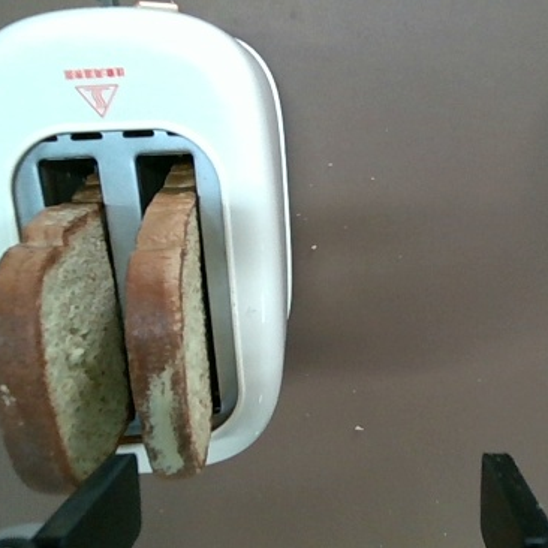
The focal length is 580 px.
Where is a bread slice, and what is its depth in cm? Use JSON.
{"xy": [166, 337], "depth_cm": 19.4}
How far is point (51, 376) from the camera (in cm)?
19.8
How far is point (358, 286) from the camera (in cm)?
44.5
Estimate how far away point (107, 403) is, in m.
0.25
